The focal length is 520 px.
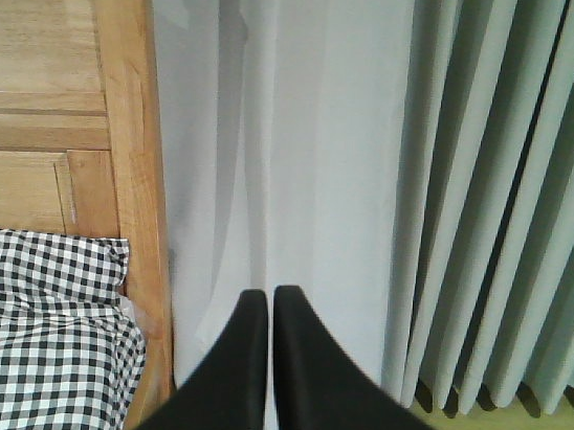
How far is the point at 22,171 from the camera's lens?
29.90 inches

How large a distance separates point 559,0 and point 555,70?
0.113 metres

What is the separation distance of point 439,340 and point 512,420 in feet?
0.965

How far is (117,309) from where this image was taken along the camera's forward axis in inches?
31.37

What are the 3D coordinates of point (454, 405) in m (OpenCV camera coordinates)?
(0.411, 0.469, 1.328)

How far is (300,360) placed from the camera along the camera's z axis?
8.7 cm

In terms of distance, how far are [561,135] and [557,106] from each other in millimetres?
121

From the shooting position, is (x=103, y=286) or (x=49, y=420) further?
(x=103, y=286)

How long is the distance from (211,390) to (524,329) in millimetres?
1250

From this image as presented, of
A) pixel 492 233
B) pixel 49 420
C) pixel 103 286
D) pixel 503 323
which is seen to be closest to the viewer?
pixel 49 420

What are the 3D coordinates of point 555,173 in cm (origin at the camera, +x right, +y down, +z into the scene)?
(52.9, -8.4, 104.9)

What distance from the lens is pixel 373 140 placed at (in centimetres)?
86.1

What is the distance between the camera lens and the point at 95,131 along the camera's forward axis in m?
0.734

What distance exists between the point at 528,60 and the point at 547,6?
0.088 meters

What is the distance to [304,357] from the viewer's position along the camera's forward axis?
88mm

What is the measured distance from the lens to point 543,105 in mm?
927

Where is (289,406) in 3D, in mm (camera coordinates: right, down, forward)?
(0, 32, 89)

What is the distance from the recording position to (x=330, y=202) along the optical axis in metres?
0.899

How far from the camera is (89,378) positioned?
2.099 feet

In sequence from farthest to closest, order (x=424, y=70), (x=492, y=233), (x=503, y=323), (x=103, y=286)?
(x=503, y=323) > (x=492, y=233) > (x=424, y=70) > (x=103, y=286)

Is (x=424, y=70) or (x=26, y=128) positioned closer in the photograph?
(x=26, y=128)

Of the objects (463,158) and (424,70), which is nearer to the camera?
(424,70)

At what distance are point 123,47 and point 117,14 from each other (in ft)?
0.138
